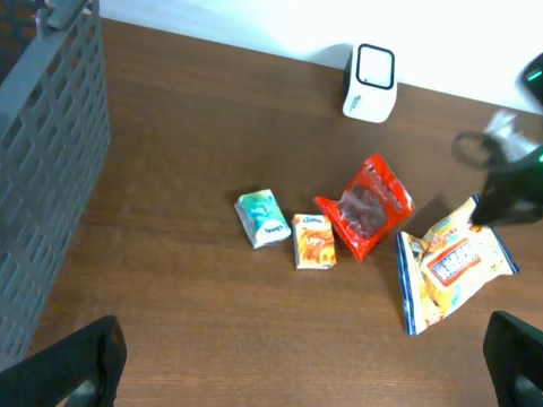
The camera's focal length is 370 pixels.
Identify the one closer to the camera: pixel (181, 157) or pixel (83, 205).
Answer:
pixel (83, 205)
farther from camera: pixel (223, 43) than pixel (135, 88)? (yes/no)
Answer:
Yes.
i need the depth for pixel (386, 171)
Measure in inches. Roughly is fine. Leave out the unit.
Answer:
23
How far are pixel (83, 205) and pixel (172, 174) from each other, in inches? Roughly is fine. Leave out the unit.
Answer:
5
Can you tell how far pixel (172, 174) is from the camera, in inches? Roughly is fine. Leave out the unit.
Answer:
21
need distance pixel (386, 171) to pixel (181, 157)
Measure in inches. Roughly is fine. Leave out the unit.
Answer:
13
Could you estimate how far pixel (379, 215) is from the camera, in inches? Roughly is fine. Leave out the unit.
Answer:
21
